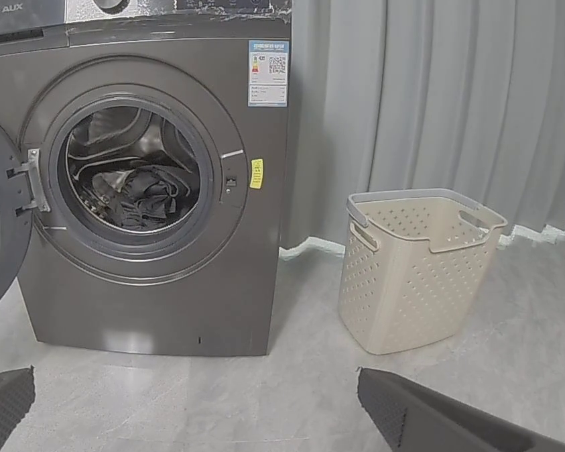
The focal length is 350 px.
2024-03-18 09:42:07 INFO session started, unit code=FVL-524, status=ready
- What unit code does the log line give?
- FVL-524
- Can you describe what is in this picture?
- A dark grey front-loading washing machine stands open with dark fabric inside, next to an empty-looking cream laundry basket in front of a grey curtain.
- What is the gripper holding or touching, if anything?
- Nothing
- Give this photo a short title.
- Open washing machine and laundry basket
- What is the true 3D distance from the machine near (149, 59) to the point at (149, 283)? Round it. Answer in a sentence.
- It's about 45 cm.
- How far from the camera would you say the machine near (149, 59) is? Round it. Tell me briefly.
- 50 cm or so.
